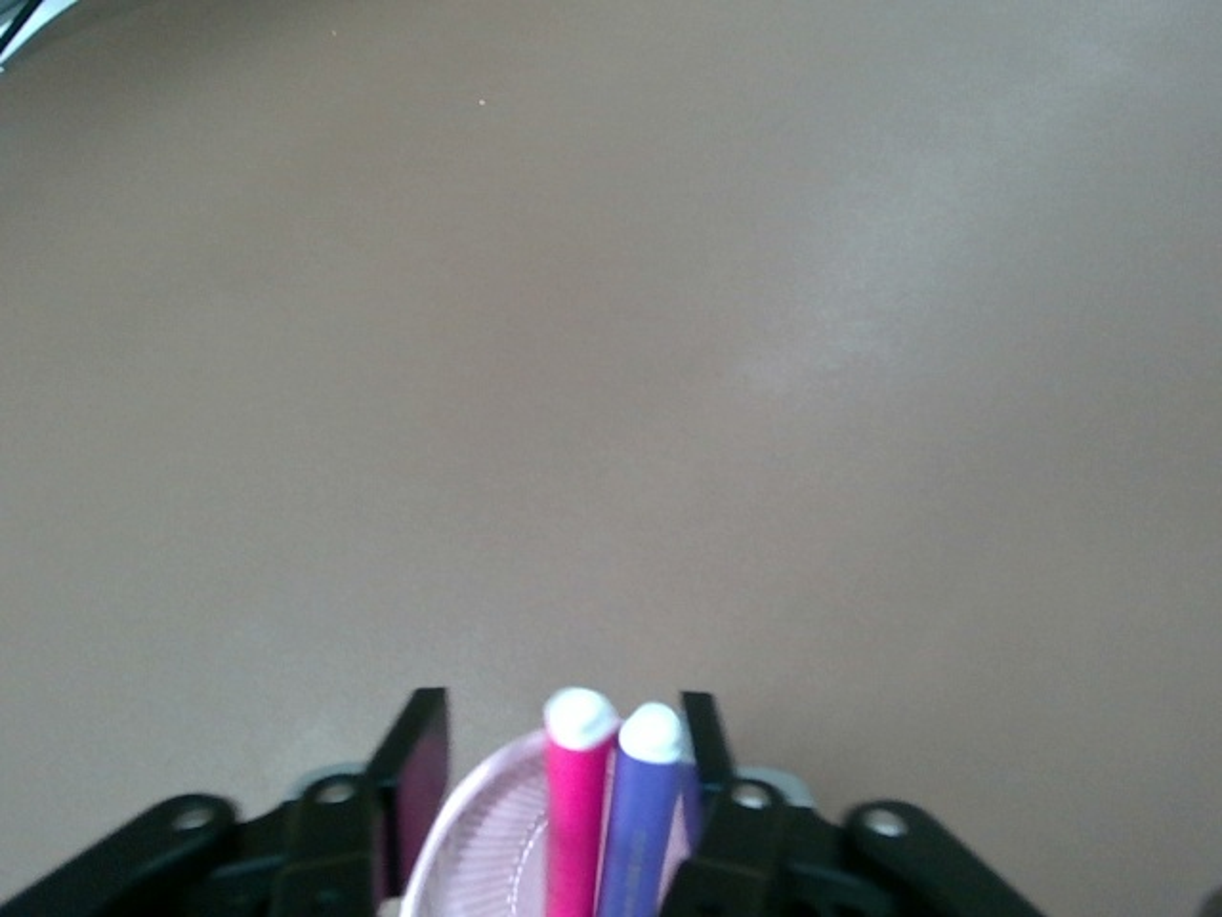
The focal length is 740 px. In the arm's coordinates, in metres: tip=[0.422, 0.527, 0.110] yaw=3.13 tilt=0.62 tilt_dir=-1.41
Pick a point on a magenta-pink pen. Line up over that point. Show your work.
Magenta-pink pen: pixel (581, 803)
Going straight down, the gripper lands at: (567, 730)
Error right in the image ≈ 0.003 m
Error up in the image ≈ -0.015 m
Image right, in the arm's axes = (cos(yaw), sin(yaw)) = (cos(3.13), sin(3.13)) = (-1.000, 0.012)
Image up, in the arm's axes = (-sin(yaw), cos(yaw)) = (-0.012, -1.000)
Move = error right * image right + error up * image up = 0.003 * (-1.000, 0.012) + (-0.015) * (-0.012, -1.000) = (-0.003, 0.015) m
New position = tip + move = (0.422, 0.527) + (-0.003, 0.015) = (0.419, 0.542) m
Length of the move = sqrt((-0.003)^2 + 0.015^2) = 0.015 m
Lined up before the move (within 0.02 m)? 0.015 < 0.02, so yes
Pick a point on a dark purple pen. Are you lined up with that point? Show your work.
Dark purple pen: pixel (644, 810)
Going straight down, the gripper lands at: (567, 730)
Error right in the image ≈ 0.017 m
Error up in the image ≈ -0.017 m
Image right, in the arm's axes = (cos(yaw), sin(yaw)) = (cos(3.13), sin(3.13)) = (-1.000, 0.012)
Image up, in the arm's axes = (-sin(yaw), cos(yaw)) = (-0.012, -1.000)
Move = error right * image right + error up * image up = 0.017 * (-1.000, 0.012) + (-0.017) * (-0.012, -1.000) = (-0.017, 0.017) m
New position = tip + move = (0.422, 0.527) + (-0.017, 0.017) = (0.405, 0.544) m
Length of the move = sqrt((-0.017)^2 + 0.017^2) = 0.024 m
Lined up (within 0.02 m)? 0.024 >= 0.02, so no
